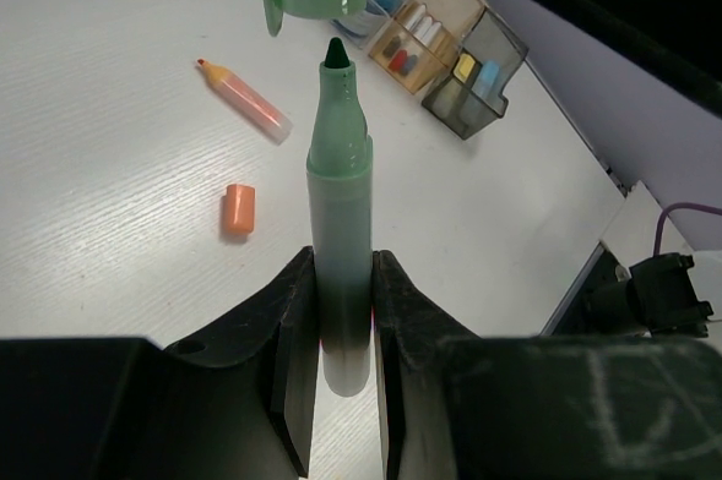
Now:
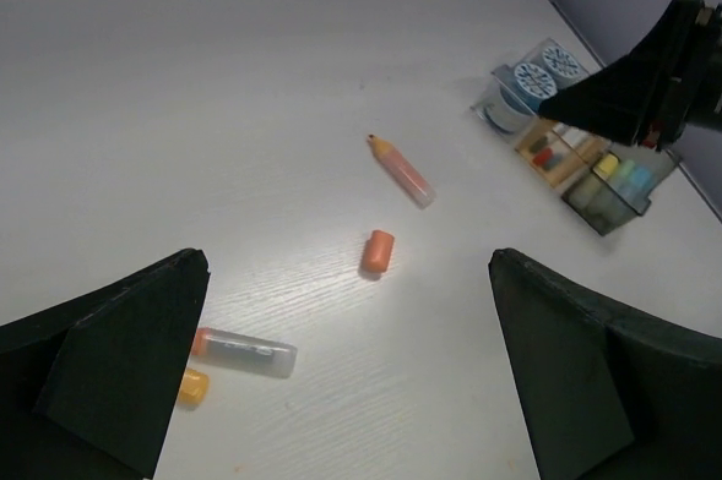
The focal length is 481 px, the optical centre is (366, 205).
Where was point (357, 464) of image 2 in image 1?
hidden
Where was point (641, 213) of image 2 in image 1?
[501, 114]
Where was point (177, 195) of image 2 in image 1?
out of view
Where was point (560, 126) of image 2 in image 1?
[412, 22]
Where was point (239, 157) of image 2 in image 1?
[16, 116]
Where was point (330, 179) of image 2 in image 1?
[157, 126]
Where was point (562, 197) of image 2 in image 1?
[422, 104]
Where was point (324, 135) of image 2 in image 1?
[136, 66]
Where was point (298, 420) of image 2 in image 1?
hidden
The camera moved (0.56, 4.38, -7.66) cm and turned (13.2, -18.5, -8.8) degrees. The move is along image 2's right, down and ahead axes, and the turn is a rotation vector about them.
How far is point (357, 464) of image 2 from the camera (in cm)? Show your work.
Same point in image 1: hidden, so can't triangulate
Estimated depth: about 38.1 cm
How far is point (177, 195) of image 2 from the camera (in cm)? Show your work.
Same point in image 1: out of view, so can't triangulate
Estimated depth: about 44.8 cm
